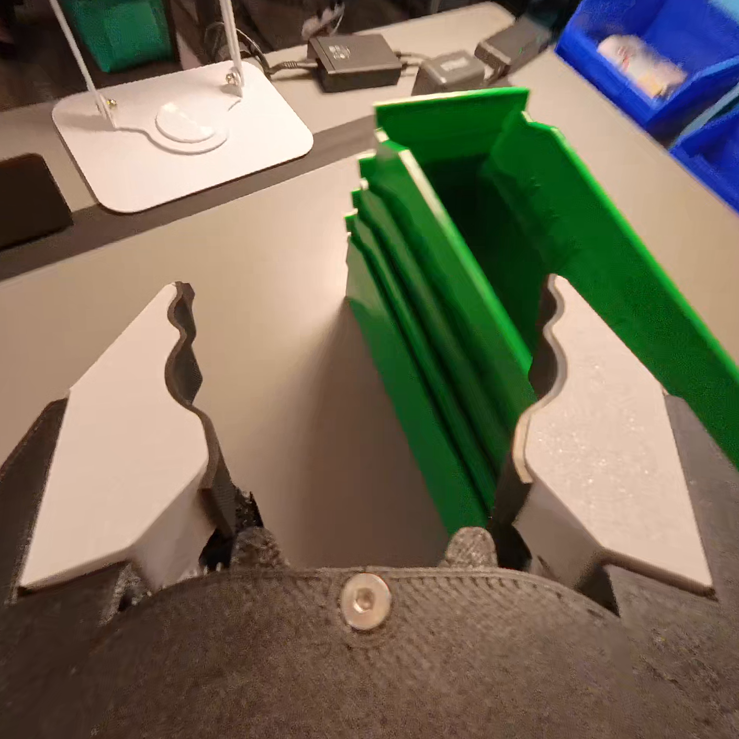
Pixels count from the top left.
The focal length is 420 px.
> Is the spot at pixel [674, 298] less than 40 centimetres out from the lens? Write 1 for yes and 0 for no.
1
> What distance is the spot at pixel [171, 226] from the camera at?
about 37.2 centimetres
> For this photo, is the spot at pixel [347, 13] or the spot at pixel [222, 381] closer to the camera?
the spot at pixel [222, 381]
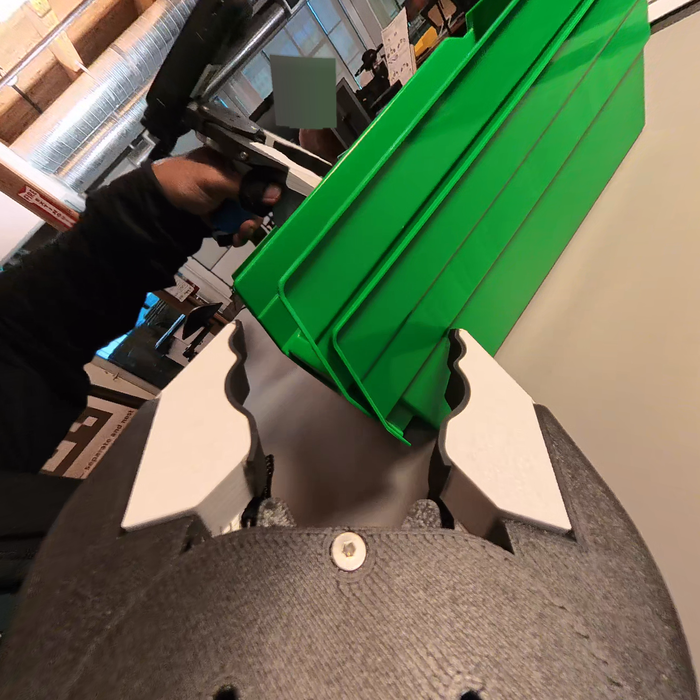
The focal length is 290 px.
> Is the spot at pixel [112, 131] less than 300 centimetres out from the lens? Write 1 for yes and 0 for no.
0
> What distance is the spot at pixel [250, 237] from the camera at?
about 32.2 centimetres
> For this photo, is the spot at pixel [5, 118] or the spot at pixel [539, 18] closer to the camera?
the spot at pixel [539, 18]
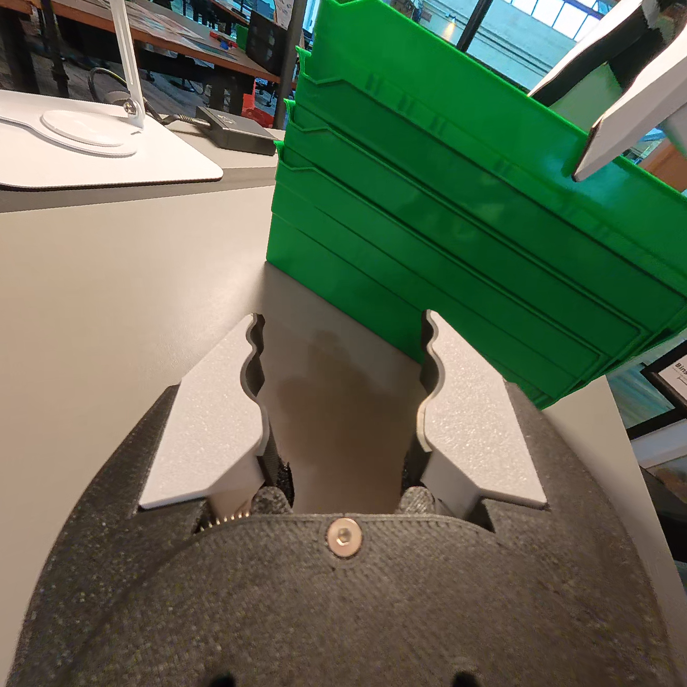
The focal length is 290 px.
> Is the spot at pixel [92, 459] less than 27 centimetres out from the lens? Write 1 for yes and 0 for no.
1
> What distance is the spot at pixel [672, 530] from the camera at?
about 36.9 centimetres
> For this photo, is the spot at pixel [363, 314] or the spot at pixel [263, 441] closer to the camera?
the spot at pixel [263, 441]
